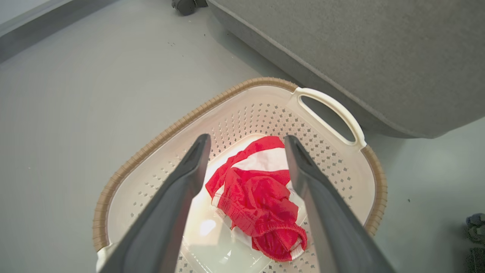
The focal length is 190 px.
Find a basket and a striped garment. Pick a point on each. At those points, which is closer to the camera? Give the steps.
Basket: pixel (151, 145), depth ~ 21.1 cm
Striped garment: pixel (262, 193), depth ~ 27.9 cm
Comparison: 21.1 < 27.9
Closer to the camera: basket
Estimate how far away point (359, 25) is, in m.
0.228
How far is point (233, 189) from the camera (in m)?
0.252
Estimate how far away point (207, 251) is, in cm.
29.4
